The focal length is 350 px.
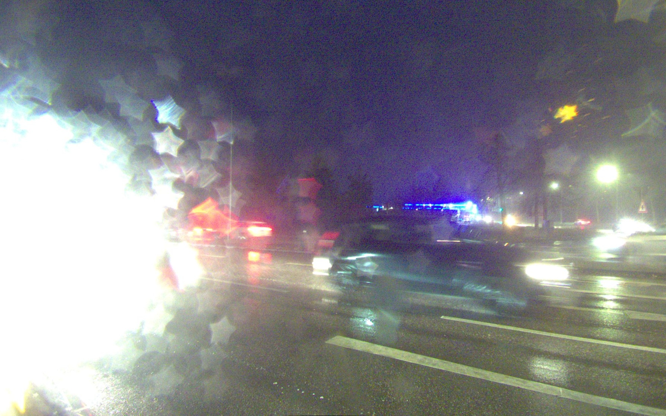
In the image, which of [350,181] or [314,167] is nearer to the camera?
[350,181]

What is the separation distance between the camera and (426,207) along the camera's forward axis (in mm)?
29065

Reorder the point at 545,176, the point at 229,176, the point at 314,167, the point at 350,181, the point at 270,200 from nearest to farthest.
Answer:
the point at 229,176 < the point at 545,176 < the point at 350,181 < the point at 314,167 < the point at 270,200

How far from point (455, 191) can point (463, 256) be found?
6003 centimetres

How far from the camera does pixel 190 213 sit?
150 feet

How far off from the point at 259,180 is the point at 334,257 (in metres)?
45.7

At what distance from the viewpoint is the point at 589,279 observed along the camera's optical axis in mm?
7832

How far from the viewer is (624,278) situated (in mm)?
7953

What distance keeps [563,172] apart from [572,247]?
62.7ft

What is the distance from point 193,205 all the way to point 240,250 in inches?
1242

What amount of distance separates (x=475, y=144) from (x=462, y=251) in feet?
95.0

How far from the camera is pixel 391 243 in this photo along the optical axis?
6.90 metres

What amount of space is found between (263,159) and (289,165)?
479 cm

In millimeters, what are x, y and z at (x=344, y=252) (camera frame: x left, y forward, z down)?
(-310, 6316, 805)

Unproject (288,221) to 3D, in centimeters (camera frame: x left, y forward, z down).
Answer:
(408, 3569, 143)

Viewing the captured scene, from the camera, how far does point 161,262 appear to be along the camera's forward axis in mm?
43638

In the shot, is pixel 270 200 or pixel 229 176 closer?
pixel 229 176

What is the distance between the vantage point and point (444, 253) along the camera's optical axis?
5.38 m

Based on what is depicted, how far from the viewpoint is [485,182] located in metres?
31.8

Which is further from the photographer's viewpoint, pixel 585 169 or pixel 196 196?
pixel 196 196

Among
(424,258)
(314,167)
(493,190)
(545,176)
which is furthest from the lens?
(314,167)

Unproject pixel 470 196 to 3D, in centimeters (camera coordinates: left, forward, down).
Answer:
(-1354, 3282, -101)

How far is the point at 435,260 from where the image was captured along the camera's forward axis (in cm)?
542
